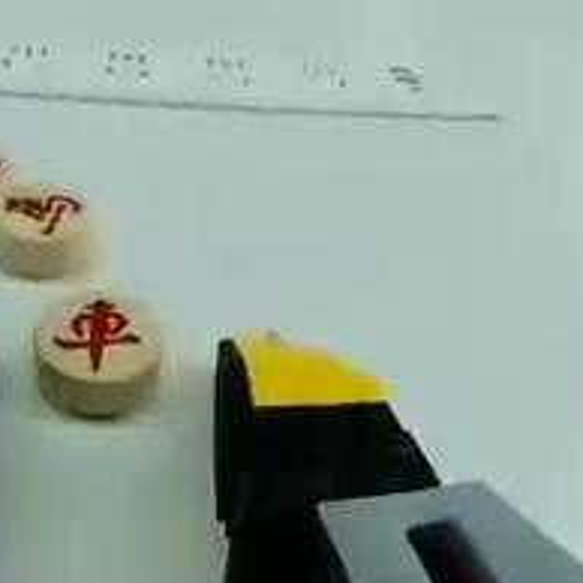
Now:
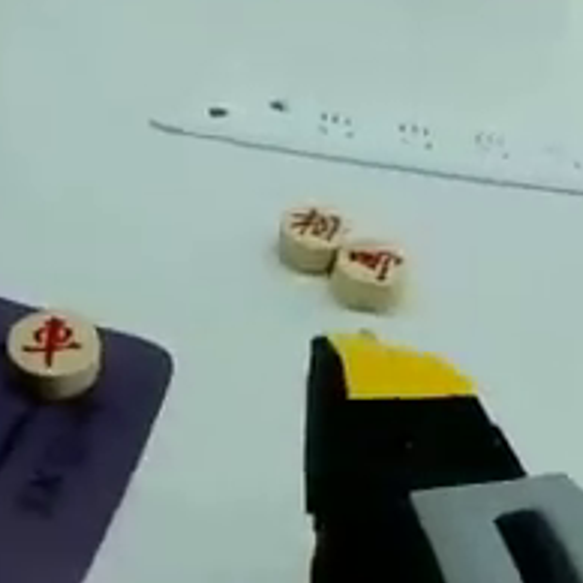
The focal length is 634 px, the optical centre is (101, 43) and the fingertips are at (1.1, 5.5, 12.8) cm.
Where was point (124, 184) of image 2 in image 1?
out of view
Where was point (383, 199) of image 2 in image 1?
[68, 136]
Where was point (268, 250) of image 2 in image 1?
out of view
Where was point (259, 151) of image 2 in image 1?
out of view
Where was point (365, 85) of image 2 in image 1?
[80, 20]
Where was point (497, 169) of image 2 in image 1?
[234, 94]
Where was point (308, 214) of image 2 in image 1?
out of view
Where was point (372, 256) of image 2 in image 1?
[40, 204]
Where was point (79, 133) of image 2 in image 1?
out of view
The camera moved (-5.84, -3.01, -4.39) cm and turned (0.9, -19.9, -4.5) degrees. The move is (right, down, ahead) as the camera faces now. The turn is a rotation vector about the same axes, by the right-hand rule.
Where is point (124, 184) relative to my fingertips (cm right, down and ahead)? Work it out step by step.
Match in image 1: out of view, so can't triangulate
Depth by eye ≈ 26.3 cm
Right of the camera ≈ 1.0 cm
Down from the camera ≈ 6.0 cm
Offset = (right, down, depth) - fingertips = (1.0, 6.0, 26.3) - (1.1, 5.5, 12.8) = (-0.1, 0.5, 13.5) cm
Between the fingers? no
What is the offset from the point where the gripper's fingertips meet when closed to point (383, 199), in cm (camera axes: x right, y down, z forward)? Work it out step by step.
Match in image 1: (68, 136)
Lens distortion: too large to triangulate
Depth by eye ≈ 24.5 cm
Right of the camera ≈ 12.0 cm
Down from the camera ≈ 6.7 cm
Offset = (right, down, depth) - fingertips = (12.0, 6.7, 24.5) - (1.1, 5.5, 12.8) = (10.9, 1.2, 11.7) cm
Between the fingers? no
